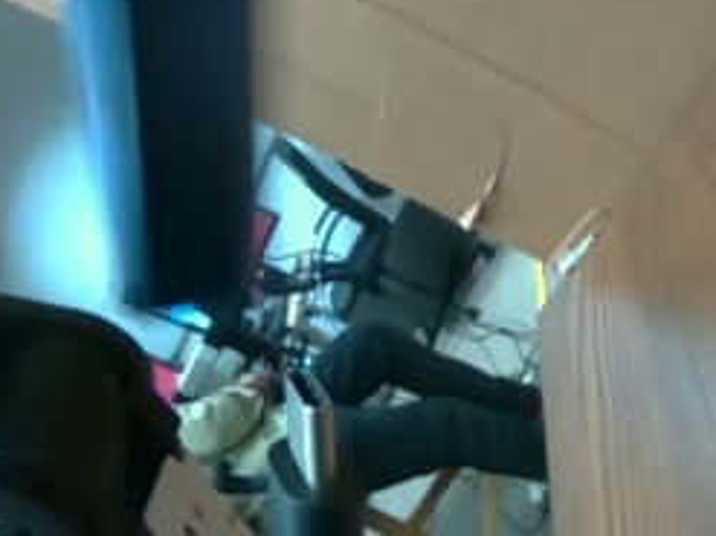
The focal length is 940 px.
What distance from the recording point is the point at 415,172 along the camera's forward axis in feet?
2.899

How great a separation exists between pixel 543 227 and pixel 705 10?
0.759 feet

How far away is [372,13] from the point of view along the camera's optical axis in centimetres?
82.5

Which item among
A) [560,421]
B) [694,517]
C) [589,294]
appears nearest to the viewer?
[694,517]

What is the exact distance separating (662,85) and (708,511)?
0.412 metres

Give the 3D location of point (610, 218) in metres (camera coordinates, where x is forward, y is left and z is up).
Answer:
(0.870, -0.231, 0.044)

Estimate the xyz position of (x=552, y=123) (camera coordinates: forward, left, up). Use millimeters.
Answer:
(846, -172, 127)

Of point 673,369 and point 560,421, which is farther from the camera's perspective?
point 560,421

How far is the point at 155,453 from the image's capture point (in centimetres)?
35.7

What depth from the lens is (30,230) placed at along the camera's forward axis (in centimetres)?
483.2

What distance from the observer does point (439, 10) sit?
0.814 metres

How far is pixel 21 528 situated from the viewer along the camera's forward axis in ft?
0.989

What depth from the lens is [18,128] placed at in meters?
4.660

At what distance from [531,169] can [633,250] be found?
129mm

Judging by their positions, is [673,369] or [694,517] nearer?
[694,517]

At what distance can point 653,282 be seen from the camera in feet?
2.396

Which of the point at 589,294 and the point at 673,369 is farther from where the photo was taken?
the point at 589,294

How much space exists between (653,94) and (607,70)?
0.046m

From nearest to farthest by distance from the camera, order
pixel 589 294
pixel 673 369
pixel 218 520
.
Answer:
1. pixel 218 520
2. pixel 673 369
3. pixel 589 294

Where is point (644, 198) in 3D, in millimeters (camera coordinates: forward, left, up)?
(812, -245, 58)

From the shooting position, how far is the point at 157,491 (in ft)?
1.144

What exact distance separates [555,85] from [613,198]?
12.2 centimetres

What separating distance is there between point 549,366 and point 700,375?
0.781 ft
